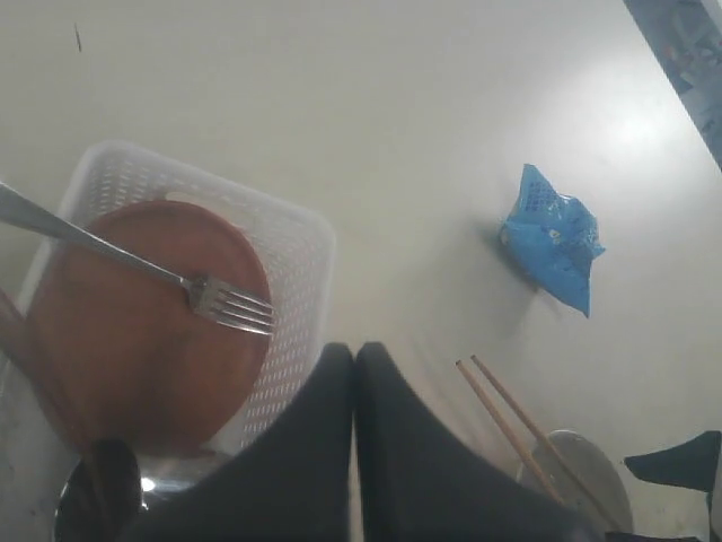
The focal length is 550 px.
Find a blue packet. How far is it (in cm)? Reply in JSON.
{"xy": [549, 234], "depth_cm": 49.5}
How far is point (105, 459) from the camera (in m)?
0.27
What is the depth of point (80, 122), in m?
0.38
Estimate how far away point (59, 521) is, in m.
0.27
